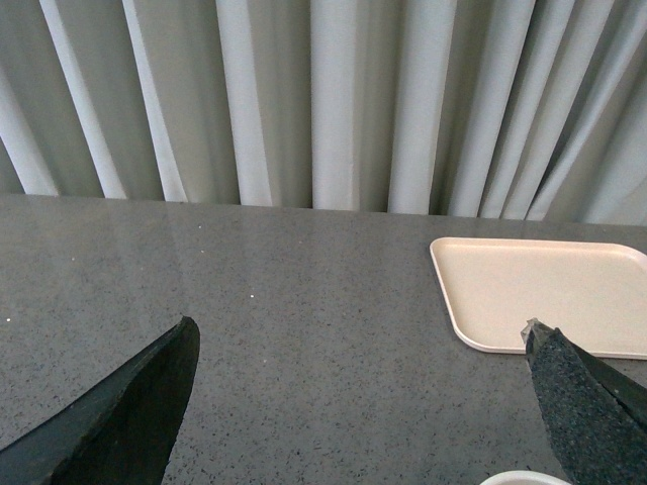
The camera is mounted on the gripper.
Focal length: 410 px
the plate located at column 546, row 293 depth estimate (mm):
502
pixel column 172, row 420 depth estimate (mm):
87
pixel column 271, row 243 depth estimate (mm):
601
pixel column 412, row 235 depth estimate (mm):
625
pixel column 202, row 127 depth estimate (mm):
670
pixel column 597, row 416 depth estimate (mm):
76
